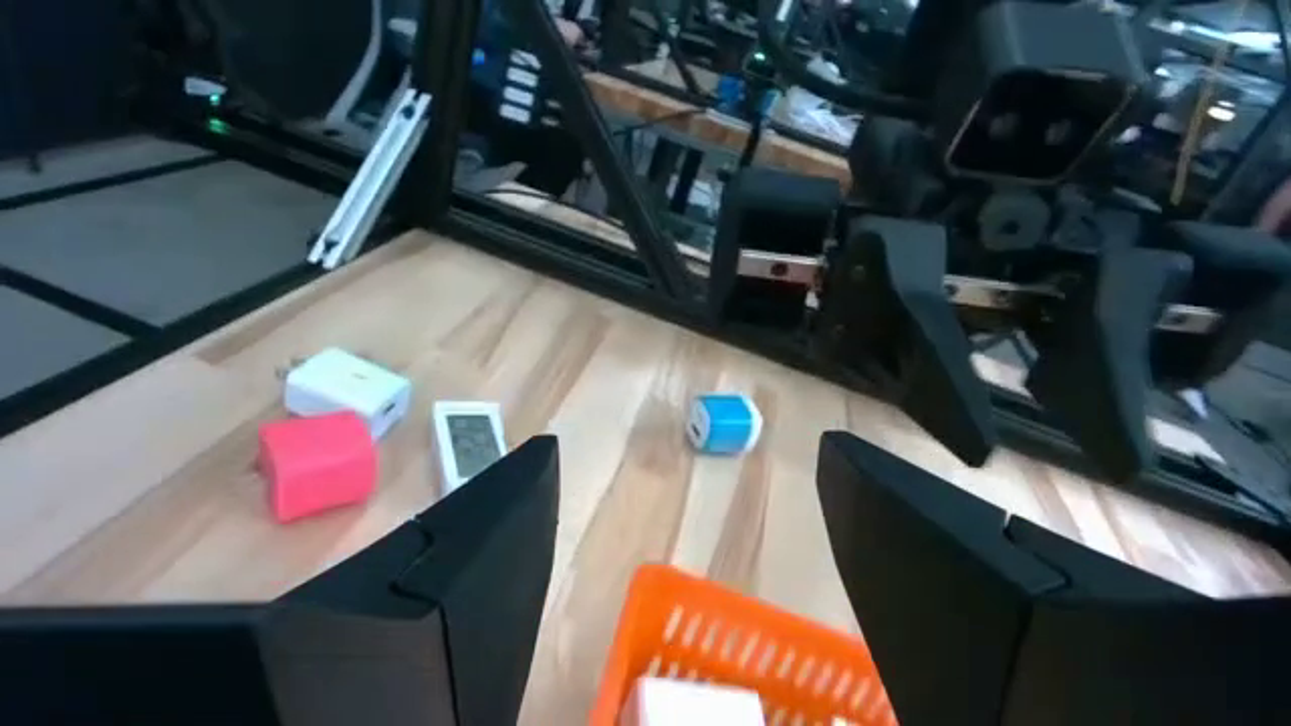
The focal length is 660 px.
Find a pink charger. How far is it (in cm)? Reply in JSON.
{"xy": [315, 450], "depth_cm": 26.6}
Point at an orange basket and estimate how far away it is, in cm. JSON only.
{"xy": [700, 634], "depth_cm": 23.6}
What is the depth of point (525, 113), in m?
1.536
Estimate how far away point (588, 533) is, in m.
0.315
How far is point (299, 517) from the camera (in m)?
0.274
